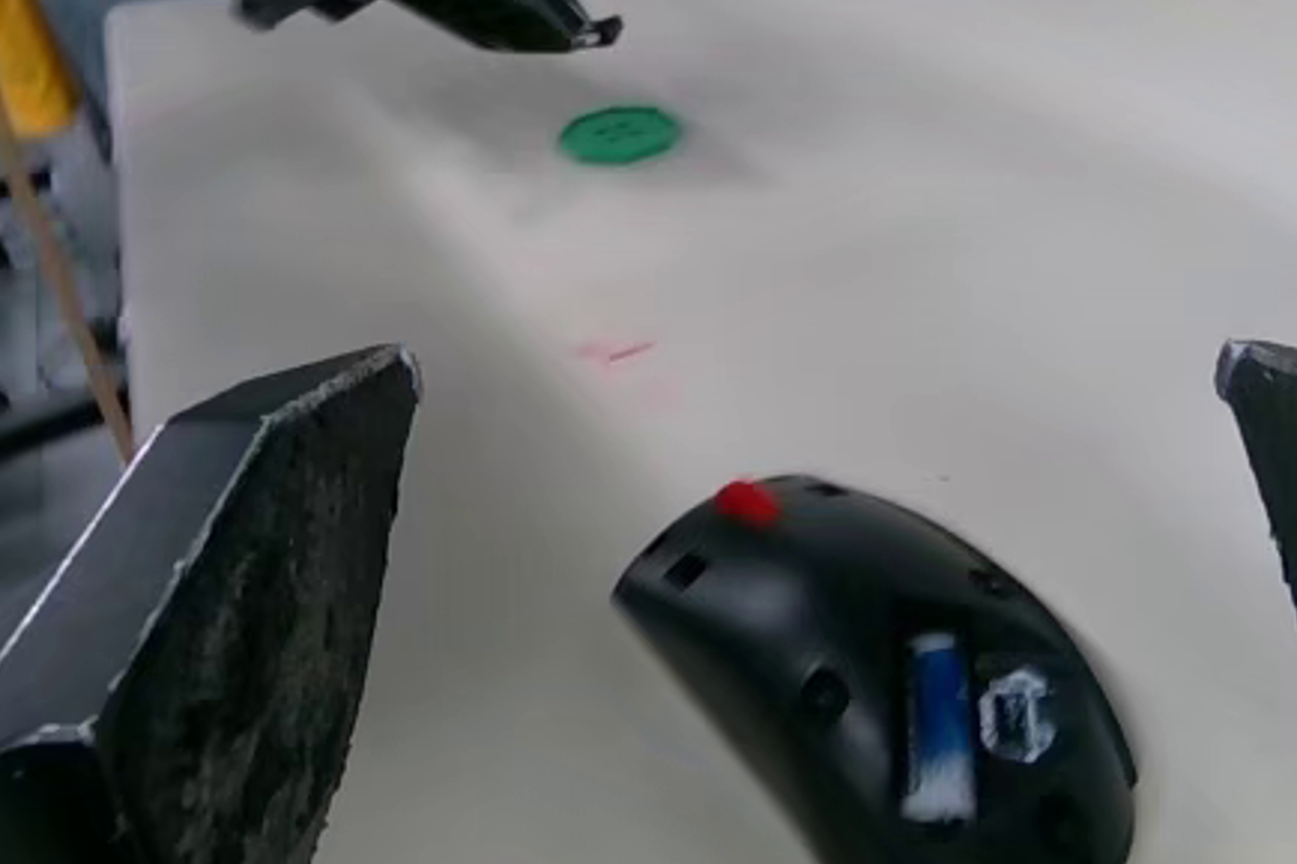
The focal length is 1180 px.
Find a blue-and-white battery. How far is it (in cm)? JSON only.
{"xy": [936, 683], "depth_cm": 19.5}
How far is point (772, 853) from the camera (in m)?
0.202
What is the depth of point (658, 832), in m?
0.207
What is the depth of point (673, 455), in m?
0.297
